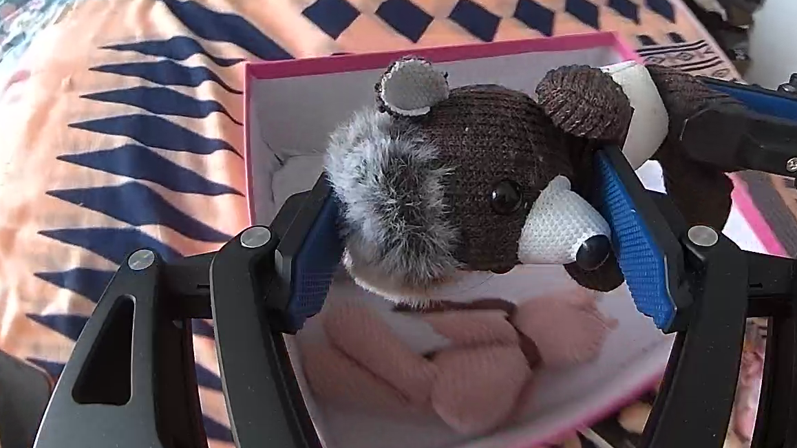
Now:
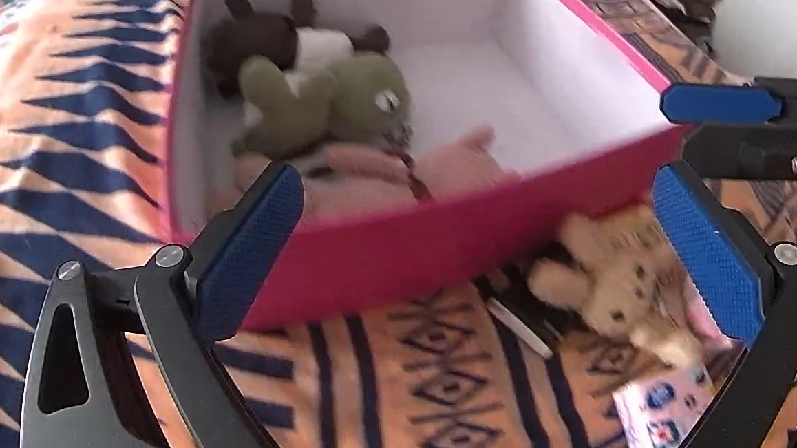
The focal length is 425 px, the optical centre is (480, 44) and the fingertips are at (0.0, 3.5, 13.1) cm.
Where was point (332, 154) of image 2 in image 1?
[434, 323]
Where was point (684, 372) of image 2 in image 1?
out of view
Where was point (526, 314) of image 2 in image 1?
[610, 436]
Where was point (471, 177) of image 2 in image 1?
[582, 340]
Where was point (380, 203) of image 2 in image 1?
[495, 376]
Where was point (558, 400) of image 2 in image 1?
out of view
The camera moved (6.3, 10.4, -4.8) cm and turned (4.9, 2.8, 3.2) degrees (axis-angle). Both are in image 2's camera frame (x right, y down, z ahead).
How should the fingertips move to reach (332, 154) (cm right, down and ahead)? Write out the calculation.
Same point in image 1: (434, 323)
Lens distortion: too large to triangulate
Depth ≈ 22.0 cm
Right of the camera ≈ -8.2 cm
Down from the camera ≈ 6.1 cm
From the fingertips = (right, down, depth) − fingertips = (-8.2, 6.1, 22.0) − (0.0, 3.5, 13.1) = (-8.2, 2.6, 8.9) cm
Between the fingers? no
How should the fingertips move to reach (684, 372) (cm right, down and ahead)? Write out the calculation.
Same point in image 1: out of view, so can't triangulate
Depth ≈ 16.3 cm
Right of the camera ≈ 11.4 cm
Down from the camera ≈ 18.4 cm
From the fingertips = (right, down, depth) − fingertips = (11.4, 18.4, 16.3) − (0.0, 3.5, 13.1) = (11.4, 14.9, 3.2) cm
Between the fingers? no
